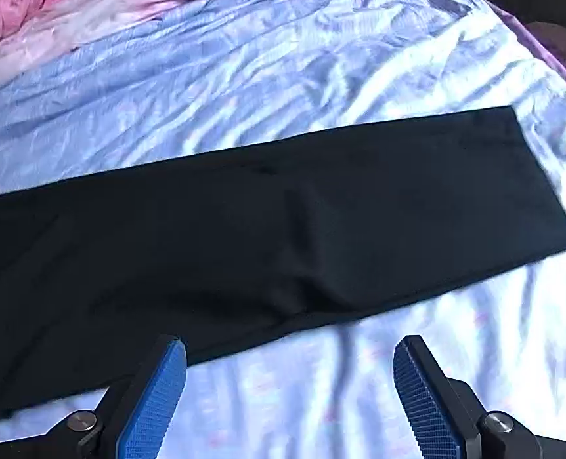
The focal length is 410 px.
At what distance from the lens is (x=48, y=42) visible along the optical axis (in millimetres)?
585

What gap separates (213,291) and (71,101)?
381 millimetres

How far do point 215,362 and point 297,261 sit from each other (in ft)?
0.382

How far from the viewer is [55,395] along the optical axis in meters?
0.311

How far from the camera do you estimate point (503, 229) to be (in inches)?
14.04

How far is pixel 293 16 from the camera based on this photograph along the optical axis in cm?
56.2

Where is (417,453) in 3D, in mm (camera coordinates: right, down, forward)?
(108, 181, 277)

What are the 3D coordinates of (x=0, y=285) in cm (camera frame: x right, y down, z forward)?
(-31.5, 6.2, 36.8)

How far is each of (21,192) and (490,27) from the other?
0.722 metres

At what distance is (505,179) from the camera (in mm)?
383

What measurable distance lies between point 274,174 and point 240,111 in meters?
0.113

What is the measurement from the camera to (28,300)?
1.179ft

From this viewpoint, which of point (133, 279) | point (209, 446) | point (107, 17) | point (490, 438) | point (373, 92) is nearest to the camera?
point (490, 438)

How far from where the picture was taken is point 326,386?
316 millimetres

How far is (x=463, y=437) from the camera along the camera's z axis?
0.067m

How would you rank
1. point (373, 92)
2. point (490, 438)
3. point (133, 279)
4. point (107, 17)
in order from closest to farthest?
point (490, 438)
point (133, 279)
point (373, 92)
point (107, 17)

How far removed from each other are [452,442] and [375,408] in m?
0.258

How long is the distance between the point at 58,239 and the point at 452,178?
429mm

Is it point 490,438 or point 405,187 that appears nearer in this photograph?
point 490,438

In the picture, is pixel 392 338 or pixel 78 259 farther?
pixel 78 259

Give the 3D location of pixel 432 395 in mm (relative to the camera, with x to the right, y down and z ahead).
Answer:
(34, 38, 82)

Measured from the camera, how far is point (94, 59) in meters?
0.574

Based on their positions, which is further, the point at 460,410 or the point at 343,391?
the point at 343,391
